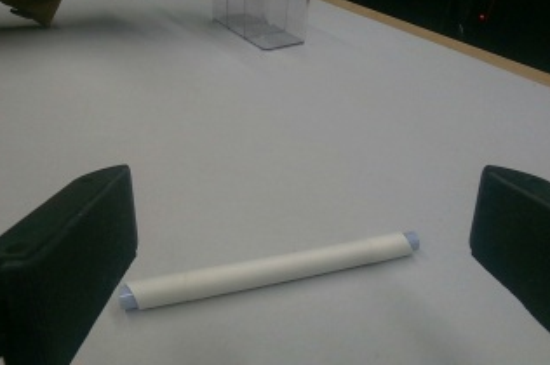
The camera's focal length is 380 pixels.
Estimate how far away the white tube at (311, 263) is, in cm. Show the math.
Actual span ≈ 14.8 cm
Endpoints: (118, 299), (418, 244)
Span in the image = √((418 − 118)² + (299 − 244)²) = 305 px
Distance = focal length × actual span / span in the image = 380 × 14.8 / 305 = 18.4 cm
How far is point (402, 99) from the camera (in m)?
0.345
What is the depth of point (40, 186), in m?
0.228
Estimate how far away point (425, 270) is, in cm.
19.3
